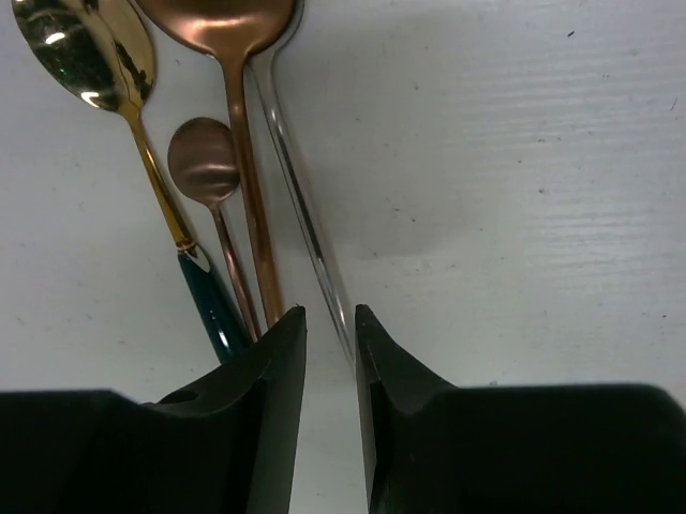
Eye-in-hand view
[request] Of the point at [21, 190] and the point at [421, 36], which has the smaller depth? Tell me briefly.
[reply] Should be the point at [421, 36].
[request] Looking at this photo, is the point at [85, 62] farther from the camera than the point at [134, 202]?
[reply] No.
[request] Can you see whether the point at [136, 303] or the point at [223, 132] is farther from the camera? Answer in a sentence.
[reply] The point at [136, 303] is further.
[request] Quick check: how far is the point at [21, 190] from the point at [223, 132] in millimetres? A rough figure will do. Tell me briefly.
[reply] 101mm
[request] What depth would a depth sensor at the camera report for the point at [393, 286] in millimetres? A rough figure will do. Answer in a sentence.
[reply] I'd estimate 175mm.
